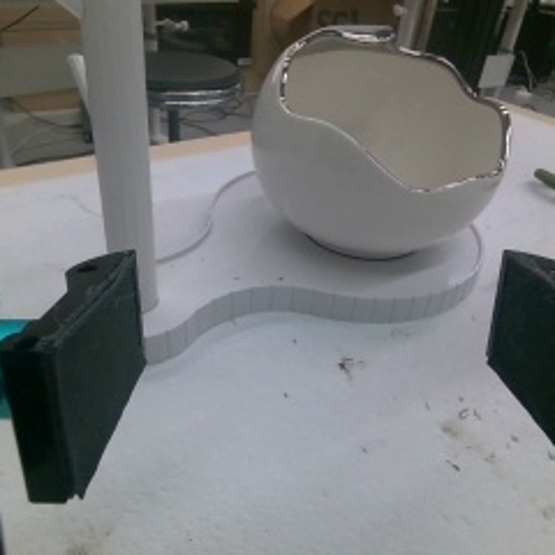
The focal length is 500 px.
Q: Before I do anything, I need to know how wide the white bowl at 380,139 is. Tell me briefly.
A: The white bowl at 380,139: about 12.4 cm.
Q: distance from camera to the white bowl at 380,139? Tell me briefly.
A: Roughly 32.8 cm from the viewpoint.
